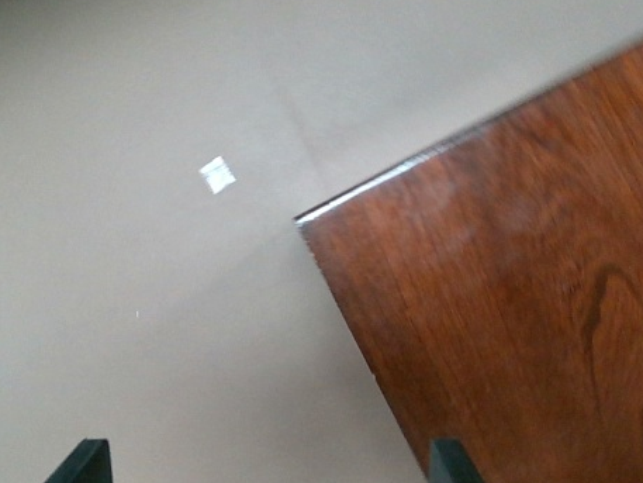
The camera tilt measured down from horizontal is 87°.
